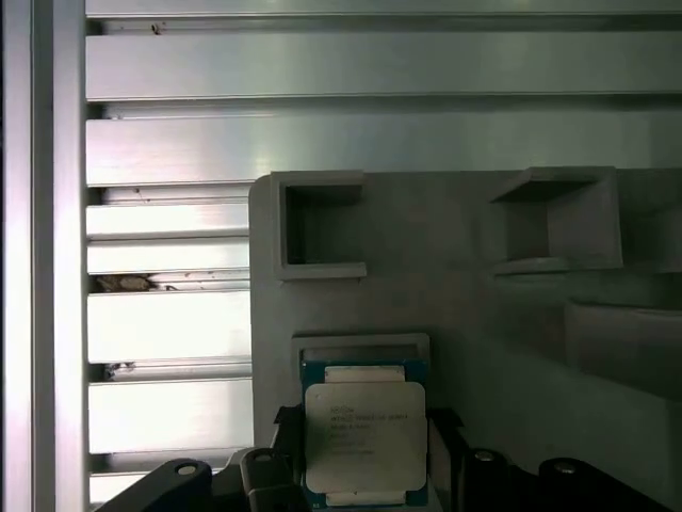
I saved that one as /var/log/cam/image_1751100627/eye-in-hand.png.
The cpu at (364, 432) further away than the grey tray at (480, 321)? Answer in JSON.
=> {"estimate": false}
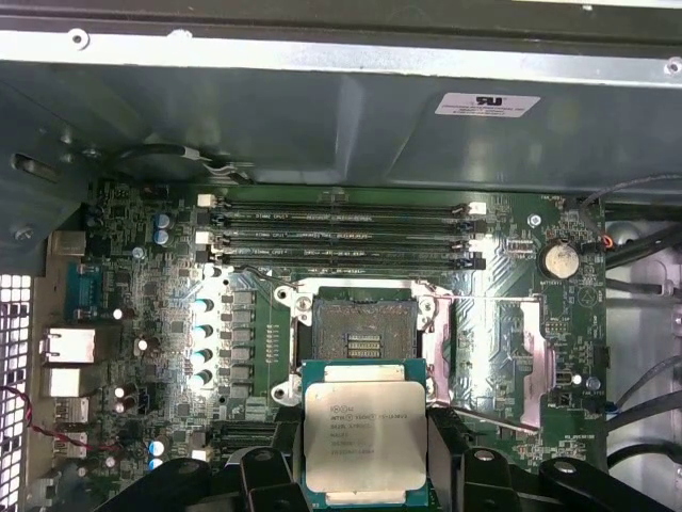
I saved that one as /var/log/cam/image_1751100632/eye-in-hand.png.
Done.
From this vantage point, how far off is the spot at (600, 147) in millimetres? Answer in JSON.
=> {"estimate_mm": 173}
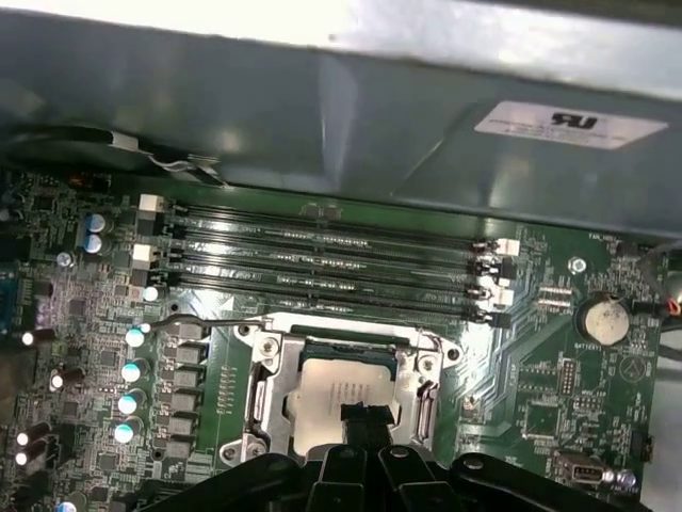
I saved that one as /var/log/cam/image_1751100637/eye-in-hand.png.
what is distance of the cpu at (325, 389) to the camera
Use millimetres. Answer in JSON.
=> {"estimate_mm": 184}
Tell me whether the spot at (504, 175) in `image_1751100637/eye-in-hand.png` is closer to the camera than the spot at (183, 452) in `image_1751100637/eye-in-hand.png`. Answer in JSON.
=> {"estimate": true}
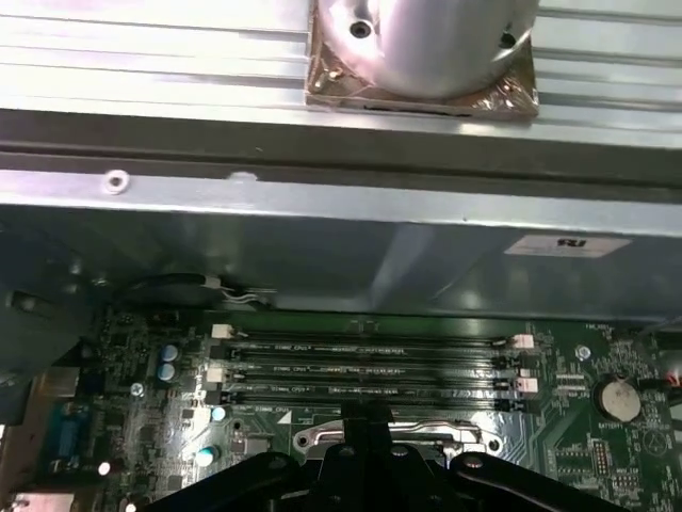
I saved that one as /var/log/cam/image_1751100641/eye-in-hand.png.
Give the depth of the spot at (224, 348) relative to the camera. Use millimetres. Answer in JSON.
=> {"estimate_mm": 201}
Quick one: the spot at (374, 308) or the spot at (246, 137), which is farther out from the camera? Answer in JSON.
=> {"estimate": "spot at (374, 308)"}
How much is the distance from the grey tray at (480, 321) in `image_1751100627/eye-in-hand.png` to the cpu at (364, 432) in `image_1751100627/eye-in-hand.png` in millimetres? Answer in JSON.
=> {"estimate_mm": 77}
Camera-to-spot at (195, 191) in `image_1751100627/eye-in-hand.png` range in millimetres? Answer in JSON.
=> {"estimate_mm": 193}
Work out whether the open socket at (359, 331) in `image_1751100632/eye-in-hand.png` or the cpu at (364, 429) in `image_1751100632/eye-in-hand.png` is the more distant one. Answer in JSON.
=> {"estimate": "open socket"}
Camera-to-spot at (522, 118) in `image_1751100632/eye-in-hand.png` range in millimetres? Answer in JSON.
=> {"estimate_mm": 147}
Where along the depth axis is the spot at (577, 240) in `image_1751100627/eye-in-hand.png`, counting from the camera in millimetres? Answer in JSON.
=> {"estimate_mm": 168}
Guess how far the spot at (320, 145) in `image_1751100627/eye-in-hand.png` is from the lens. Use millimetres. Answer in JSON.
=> {"estimate_mm": 193}
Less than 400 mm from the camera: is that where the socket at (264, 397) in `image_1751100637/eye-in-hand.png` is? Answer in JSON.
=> {"estimate": true}
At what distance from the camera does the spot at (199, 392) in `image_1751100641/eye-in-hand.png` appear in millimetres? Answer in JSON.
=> {"estimate_mm": 211}
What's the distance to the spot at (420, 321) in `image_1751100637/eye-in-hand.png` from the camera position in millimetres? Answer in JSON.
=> {"estimate_mm": 192}
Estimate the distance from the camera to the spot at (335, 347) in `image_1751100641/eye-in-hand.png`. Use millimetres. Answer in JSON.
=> {"estimate_mm": 220}
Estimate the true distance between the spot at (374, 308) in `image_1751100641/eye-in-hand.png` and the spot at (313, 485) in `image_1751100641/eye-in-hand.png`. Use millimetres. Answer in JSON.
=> {"estimate_mm": 128}
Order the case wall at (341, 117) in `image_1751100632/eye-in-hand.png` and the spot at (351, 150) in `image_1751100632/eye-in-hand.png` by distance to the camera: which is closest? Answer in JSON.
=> {"estimate": "case wall at (341, 117) in `image_1751100632/eye-in-hand.png`"}
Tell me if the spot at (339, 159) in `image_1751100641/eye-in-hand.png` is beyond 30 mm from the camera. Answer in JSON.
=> {"estimate": true}
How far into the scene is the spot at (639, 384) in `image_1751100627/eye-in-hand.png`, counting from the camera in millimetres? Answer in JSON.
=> {"estimate_mm": 150}
